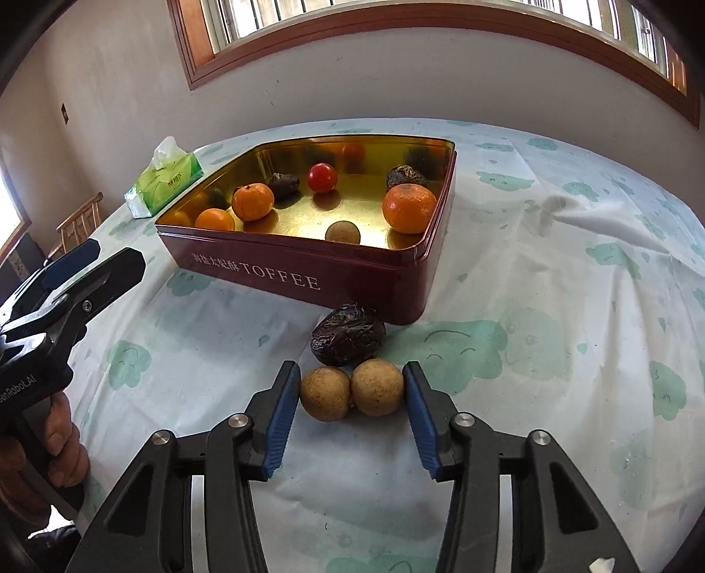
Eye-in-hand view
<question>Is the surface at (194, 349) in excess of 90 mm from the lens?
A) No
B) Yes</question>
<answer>B</answer>
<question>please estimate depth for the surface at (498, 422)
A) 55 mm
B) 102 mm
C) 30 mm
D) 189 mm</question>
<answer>B</answer>
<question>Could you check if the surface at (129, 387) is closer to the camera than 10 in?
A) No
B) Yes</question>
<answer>B</answer>
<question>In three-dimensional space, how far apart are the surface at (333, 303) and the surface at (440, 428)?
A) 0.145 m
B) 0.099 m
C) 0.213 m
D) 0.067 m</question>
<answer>B</answer>
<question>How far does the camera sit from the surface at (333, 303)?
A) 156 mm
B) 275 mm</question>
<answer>A</answer>
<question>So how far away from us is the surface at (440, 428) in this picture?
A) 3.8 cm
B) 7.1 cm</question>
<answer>B</answer>
